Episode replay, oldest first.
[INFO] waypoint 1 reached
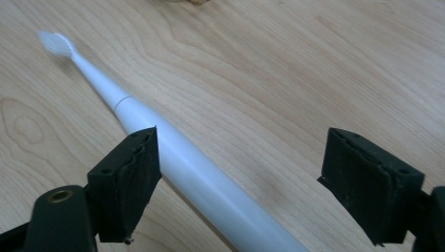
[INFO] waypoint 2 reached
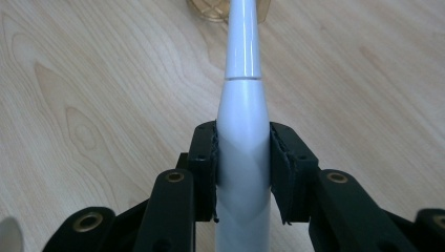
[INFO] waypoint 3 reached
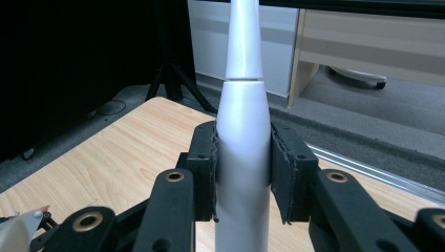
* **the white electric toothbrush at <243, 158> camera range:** 87 mm
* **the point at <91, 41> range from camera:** 1255 mm
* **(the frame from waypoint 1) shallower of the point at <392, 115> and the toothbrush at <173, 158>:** The toothbrush at <173, 158>
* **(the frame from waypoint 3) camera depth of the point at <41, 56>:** 1097 mm
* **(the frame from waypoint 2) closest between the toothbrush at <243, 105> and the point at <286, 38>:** The toothbrush at <243, 105>
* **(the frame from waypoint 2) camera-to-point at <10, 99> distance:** 197 mm
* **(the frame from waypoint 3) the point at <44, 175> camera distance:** 393 mm
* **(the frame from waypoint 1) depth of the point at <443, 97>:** 179 mm
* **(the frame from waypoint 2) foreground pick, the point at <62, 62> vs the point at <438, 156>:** The point at <438, 156>
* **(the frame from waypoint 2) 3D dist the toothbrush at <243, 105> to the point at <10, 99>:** 220 mm
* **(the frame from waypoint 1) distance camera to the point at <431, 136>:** 165 mm
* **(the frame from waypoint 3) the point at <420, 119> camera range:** 1283 mm
